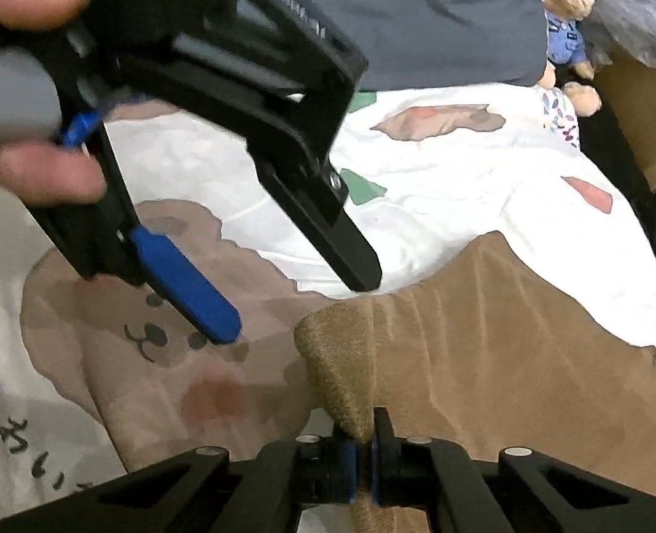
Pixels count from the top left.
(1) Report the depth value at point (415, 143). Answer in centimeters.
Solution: About 52.5 cm.
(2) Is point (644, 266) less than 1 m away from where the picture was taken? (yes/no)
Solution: yes
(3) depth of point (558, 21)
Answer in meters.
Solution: Looks like 0.626 m.
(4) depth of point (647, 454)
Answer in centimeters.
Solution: Around 27.2 cm.
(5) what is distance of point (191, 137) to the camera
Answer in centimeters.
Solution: 43.6 cm from the camera.
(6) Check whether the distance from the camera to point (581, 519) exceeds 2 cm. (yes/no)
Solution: yes
